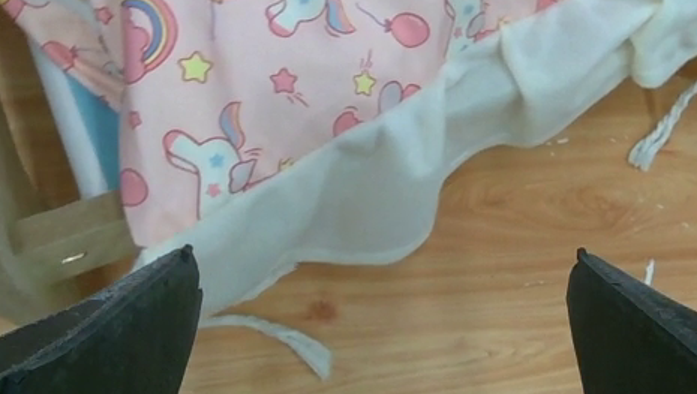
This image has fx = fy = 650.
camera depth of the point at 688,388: 8.8 cm
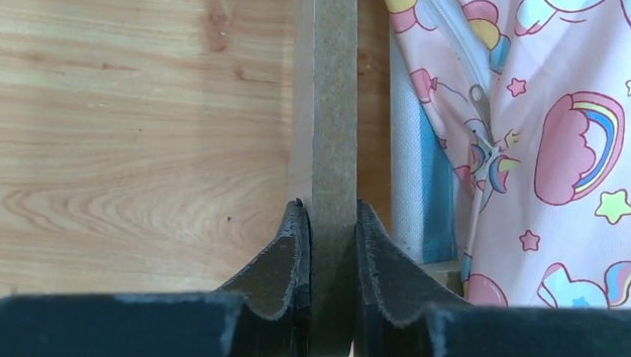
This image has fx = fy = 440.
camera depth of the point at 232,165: 26.3 cm
